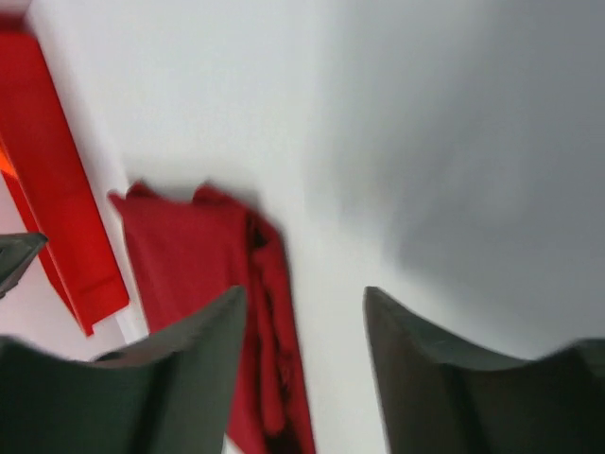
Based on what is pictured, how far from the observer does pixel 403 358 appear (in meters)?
0.09

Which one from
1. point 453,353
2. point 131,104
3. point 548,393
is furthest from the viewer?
point 131,104

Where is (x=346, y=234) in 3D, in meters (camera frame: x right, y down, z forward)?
(0.022, -0.005, 0.209)

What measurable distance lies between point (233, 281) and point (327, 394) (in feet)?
0.38

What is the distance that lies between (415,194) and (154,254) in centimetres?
25.9

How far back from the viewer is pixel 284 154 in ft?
0.72

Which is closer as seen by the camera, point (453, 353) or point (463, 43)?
point (453, 353)

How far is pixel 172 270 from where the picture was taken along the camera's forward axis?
0.33 m

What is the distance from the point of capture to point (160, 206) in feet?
1.00

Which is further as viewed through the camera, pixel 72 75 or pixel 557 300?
pixel 72 75

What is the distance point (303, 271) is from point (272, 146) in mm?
84

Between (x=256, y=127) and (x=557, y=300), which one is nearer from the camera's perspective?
(x=557, y=300)

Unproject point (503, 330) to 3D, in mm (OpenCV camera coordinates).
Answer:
(86, 37, 163)

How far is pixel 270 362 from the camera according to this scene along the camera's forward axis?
25.1 cm

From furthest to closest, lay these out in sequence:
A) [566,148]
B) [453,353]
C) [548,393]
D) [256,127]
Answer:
[256,127]
[566,148]
[453,353]
[548,393]

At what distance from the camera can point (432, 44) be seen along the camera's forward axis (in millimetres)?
138

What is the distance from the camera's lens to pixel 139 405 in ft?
0.20

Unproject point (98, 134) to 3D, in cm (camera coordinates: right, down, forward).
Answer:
(-24.4, -12.9, 43.3)

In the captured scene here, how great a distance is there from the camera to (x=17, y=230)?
719mm

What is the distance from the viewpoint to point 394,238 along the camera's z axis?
18.6 centimetres

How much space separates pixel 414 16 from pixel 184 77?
7.34 inches

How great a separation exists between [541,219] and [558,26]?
0.207 feet

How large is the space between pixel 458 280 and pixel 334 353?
0.396 feet
